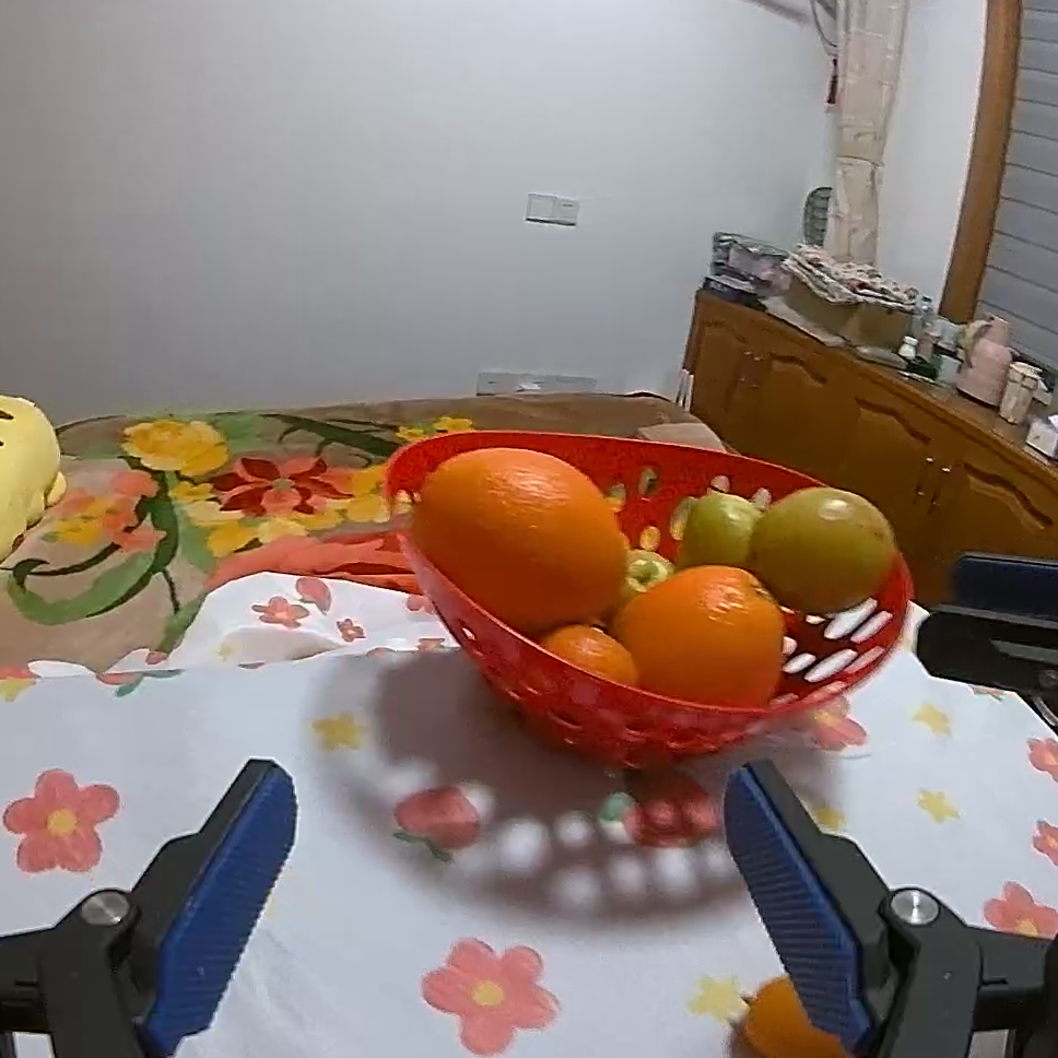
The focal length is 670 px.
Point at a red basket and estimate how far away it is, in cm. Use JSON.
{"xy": [607, 720], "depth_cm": 23.1}
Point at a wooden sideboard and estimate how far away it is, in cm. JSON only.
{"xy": [959, 483], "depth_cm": 128.5}
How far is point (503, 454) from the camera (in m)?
0.276
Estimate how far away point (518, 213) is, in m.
1.832
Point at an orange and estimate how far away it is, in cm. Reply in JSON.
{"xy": [509, 522], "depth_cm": 25.8}
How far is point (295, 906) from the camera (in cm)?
21.4
